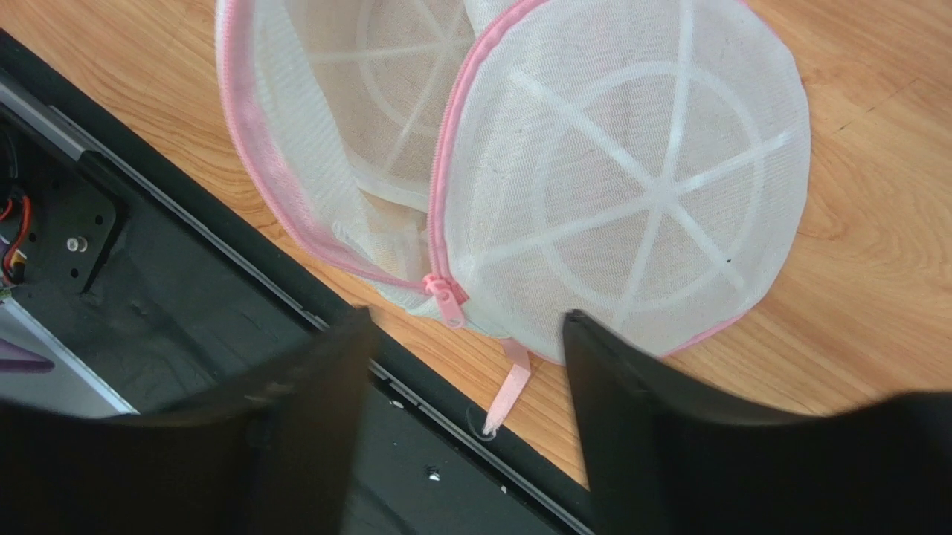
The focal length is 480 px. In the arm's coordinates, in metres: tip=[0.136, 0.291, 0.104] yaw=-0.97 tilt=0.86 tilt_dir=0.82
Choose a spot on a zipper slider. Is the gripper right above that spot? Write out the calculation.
Zipper slider: pixel (437, 287)
Going straight down, the gripper lands at: (489, 307)
Offset right in the image ≈ -0.018 m
Offset up in the image ≈ 0.007 m
Image right, in the arm's axes = (cos(yaw), sin(yaw)) = (cos(-0.97), sin(-0.97)) = (0.565, -0.825)
Image up, in the arm's axes = (-sin(yaw), cos(yaw)) = (0.825, 0.565)
Move = offset right × image right + offset up × image up = -0.018 × (0.565, -0.825) + 0.007 × (0.825, 0.565) = (-0.004, 0.019) m
Target = tip + move = (0.136, 0.291) + (-0.004, 0.019) = (0.132, 0.310) m
Distance to move = √((-0.004)² + 0.019²) = 0.019 m
Lined up (within 0.02 m)? 0.019 < 0.02, so yes
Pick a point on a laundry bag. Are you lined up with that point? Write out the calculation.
Laundry bag: pixel (530, 157)
Going straight down, the gripper lands at: (489, 307)
Offset right in the image ≈ 0.017 m
Offset up in the image ≈ 0.054 m
Image right, in the arm's axes = (cos(yaw), sin(yaw)) = (cos(-0.97), sin(-0.97)) = (0.565, -0.825)
Image up, in the arm's axes = (-sin(yaw), cos(yaw)) = (0.825, 0.565)
Move = offset right × image right + offset up × image up = 0.017 × (0.565, -0.825) + 0.054 × (0.825, 0.565) = (0.054, 0.016) m
Target = tip + move = (0.136, 0.291) + (0.054, 0.016) = (0.190, 0.307) m
Distance to move = √(0.054² + 0.016²) = 0.056 m
Lined up (within 0.02 m)? 0.056 ≥ 0.02, so no
